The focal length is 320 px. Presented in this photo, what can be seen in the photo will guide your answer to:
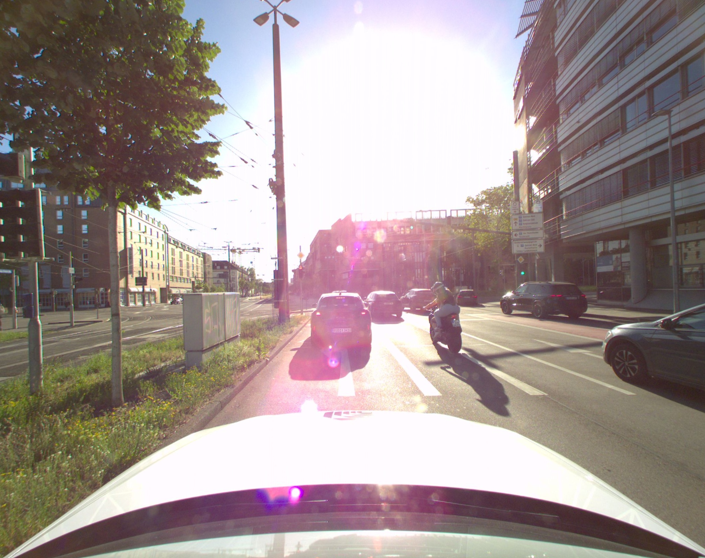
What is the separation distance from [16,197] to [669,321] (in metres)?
9.93

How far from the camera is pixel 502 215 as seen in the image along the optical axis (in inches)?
1726

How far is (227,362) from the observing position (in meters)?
6.37

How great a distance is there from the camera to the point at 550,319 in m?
14.7

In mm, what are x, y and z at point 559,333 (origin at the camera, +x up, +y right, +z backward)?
(-1747, 6592, -10392)

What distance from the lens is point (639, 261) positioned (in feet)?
55.4

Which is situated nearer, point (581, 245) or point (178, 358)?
point (178, 358)

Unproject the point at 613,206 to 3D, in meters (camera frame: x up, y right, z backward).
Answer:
(3.80, 14.02, -17.82)

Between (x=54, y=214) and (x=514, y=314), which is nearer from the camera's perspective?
(x=514, y=314)

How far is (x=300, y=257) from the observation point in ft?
70.4

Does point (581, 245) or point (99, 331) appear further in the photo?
point (581, 245)

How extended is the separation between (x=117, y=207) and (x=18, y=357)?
29.9ft

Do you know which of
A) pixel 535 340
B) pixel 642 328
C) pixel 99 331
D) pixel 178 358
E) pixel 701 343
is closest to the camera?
pixel 701 343

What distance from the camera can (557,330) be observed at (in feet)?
36.8

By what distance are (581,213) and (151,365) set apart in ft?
77.8

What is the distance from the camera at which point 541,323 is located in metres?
13.5

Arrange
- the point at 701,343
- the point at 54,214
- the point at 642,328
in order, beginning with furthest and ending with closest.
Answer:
the point at 54,214 > the point at 642,328 > the point at 701,343

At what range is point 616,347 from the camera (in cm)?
548

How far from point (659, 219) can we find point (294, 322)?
700 inches

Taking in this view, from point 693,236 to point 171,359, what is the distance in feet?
69.3

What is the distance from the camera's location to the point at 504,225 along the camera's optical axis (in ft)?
160

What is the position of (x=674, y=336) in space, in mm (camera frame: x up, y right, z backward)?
(-786, 4405, -4497)

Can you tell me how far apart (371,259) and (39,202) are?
73.8 meters
